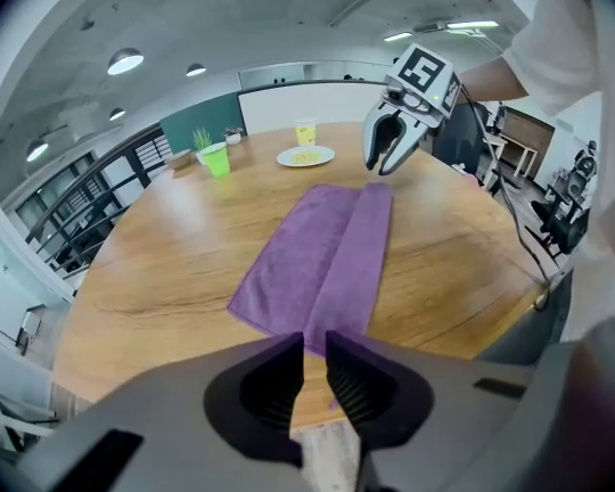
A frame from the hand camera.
3D distance between the towel at column 321, row 262 and the surface at column 401, row 287:
9.6 centimeters
measured depth of the towel at column 321, row 262:
20.3 centimeters
camera depth of the surface at column 361, row 257:
19.3 centimeters
the surface at column 425, row 161 camera range:
39.6 centimeters
camera distance difference the surface at column 376, row 196 vs the surface at column 439, row 283:
10.1 centimeters
